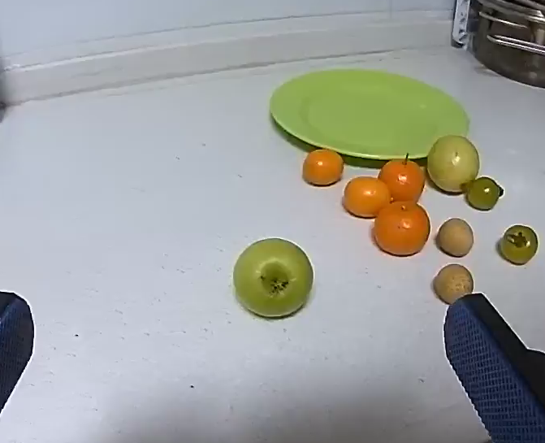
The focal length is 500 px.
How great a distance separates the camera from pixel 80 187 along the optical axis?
1.417 ft

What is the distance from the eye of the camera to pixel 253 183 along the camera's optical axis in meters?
0.44

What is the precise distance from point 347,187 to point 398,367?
0.538 ft

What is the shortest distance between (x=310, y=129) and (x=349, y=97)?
113mm

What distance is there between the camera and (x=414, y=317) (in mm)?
320

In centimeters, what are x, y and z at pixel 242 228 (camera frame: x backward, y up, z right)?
(-39.4, -0.5, -2.4)

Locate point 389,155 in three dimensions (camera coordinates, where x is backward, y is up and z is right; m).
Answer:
(-0.453, 0.059, 0.109)

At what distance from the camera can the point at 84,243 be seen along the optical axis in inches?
14.59

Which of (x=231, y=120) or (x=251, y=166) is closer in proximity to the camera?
(x=251, y=166)

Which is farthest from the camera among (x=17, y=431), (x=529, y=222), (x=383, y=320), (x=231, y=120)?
(x=231, y=120)

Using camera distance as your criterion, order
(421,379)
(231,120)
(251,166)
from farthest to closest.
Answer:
(231,120) > (251,166) > (421,379)

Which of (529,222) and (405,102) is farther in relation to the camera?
(405,102)

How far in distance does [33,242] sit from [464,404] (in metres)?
0.33

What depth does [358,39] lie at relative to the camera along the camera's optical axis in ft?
2.35

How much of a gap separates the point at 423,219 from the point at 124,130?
33.1 centimetres

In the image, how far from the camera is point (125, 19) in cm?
58.5

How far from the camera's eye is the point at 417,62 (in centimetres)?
71.7

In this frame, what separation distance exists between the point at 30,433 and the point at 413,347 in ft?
0.76

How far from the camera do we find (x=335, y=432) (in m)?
0.25

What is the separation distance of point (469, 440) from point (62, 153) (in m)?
0.44

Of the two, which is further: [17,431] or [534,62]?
[534,62]

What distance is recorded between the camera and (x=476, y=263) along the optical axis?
1.184 feet

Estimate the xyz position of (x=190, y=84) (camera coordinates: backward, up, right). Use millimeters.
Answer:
(-624, 176, -106)
